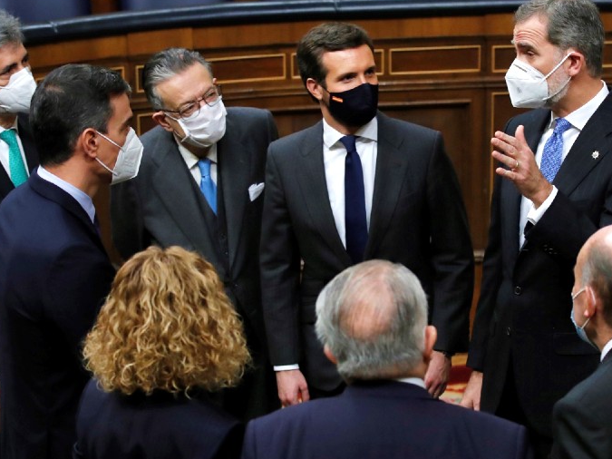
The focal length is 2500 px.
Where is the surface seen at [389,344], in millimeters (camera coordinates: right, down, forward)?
(132, 181, 3953)

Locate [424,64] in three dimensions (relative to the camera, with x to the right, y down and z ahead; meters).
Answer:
(0.47, -0.65, 9.82)

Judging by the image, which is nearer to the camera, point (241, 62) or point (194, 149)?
point (194, 149)

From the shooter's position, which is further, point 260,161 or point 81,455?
point 260,161

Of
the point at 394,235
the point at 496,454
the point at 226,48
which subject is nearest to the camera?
the point at 496,454

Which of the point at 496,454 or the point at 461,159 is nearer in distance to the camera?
the point at 496,454

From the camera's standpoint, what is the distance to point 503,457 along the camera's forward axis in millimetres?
3962

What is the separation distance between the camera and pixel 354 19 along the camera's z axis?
981cm

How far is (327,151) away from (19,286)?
1304mm

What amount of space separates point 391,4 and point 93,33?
1.18 metres

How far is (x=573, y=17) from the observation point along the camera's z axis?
19.0 feet

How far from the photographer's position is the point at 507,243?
5952 mm

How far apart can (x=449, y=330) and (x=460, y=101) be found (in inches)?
148

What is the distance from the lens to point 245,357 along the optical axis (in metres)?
4.54

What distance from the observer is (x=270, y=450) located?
4.01 m

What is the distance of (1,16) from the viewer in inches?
273

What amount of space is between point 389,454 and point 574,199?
1.85m

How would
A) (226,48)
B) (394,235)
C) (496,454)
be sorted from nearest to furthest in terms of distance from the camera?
(496,454) → (394,235) → (226,48)

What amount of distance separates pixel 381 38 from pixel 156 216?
3.57m

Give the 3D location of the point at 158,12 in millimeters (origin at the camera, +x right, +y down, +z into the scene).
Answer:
(-567, -833, 9625)

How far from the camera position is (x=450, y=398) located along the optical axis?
9.01 metres

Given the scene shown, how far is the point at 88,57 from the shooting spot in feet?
31.0

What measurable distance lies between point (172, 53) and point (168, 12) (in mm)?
3276
